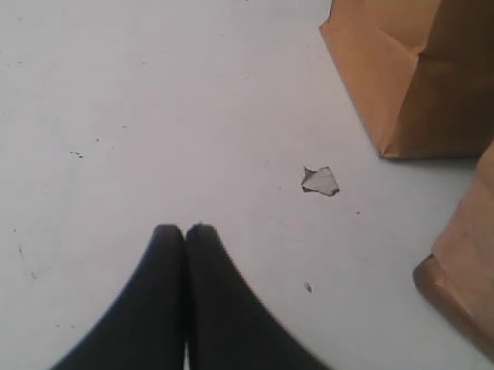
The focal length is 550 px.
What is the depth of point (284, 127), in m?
0.346
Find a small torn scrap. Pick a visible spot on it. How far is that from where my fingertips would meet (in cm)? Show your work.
Where the fingertips would meet: pixel (184, 265), depth ≈ 12.0 cm
Small torn scrap: pixel (320, 179), depth ≈ 31.3 cm
Ahead = object depth − fingertip depth = 31.3 − 12.0 = 19.3 cm
Right of the fingertips ≈ 8.0 cm
Down from the fingertips ≈ 0.3 cm
Straight-line distance = √(ahead² + right² + down²) = √(19.3² + 8.0² + 0.3²) = 20.9 cm
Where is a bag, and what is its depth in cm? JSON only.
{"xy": [431, 8], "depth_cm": 25.0}
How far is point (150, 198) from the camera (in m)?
0.300
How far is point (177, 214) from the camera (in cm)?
29.2
